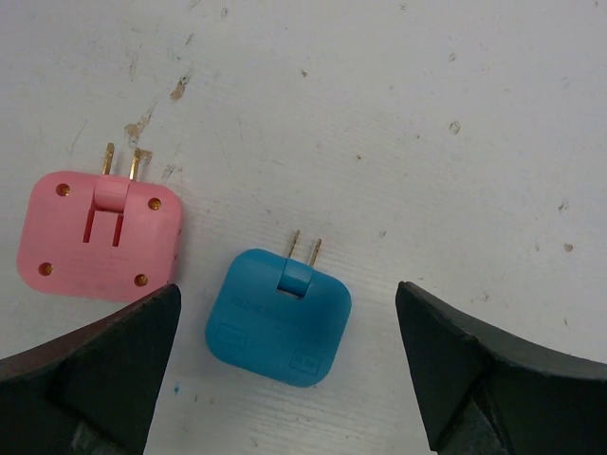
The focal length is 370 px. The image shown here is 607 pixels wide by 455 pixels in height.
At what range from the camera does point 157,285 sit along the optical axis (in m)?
0.168

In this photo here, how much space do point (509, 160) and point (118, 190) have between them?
226 mm

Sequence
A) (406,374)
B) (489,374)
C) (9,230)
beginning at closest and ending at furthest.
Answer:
(489,374)
(9,230)
(406,374)

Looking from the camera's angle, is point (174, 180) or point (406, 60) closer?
point (174, 180)

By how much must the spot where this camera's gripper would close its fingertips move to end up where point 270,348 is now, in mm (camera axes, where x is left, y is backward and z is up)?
(10, -26, -31)

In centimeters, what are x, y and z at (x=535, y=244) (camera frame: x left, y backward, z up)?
(-14.2, -23.0, -0.8)

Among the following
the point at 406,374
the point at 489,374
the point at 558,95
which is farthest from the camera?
the point at 558,95

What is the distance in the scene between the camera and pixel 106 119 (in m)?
0.186

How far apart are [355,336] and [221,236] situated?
3.51 inches

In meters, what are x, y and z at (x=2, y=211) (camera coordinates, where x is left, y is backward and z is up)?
(0.145, -0.172, 0.009)

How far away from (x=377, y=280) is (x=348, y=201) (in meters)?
0.047

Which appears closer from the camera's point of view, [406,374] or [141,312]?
[141,312]

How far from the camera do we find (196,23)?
201 mm

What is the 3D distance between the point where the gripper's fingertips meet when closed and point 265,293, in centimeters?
3.2

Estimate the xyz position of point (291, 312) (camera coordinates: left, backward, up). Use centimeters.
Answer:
(0.9, -17.9, -3.9)

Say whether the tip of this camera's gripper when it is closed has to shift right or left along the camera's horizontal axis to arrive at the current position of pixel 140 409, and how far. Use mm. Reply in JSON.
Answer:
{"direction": "left", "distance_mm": 43}

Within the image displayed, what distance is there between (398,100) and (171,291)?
0.168 meters

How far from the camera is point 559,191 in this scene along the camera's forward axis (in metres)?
0.238

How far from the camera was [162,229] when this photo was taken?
17.1cm

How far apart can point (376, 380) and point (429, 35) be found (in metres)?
0.210

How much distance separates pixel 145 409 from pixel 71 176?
11.1 centimetres

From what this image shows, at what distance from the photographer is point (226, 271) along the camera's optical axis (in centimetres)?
19.0

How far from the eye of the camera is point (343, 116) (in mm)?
212

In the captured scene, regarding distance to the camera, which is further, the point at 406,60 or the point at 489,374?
the point at 406,60

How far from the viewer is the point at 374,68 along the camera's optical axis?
0.219 metres

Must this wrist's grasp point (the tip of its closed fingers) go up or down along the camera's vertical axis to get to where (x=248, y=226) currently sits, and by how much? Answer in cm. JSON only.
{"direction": "up", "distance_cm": 2.7}

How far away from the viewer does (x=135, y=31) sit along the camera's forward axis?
193mm
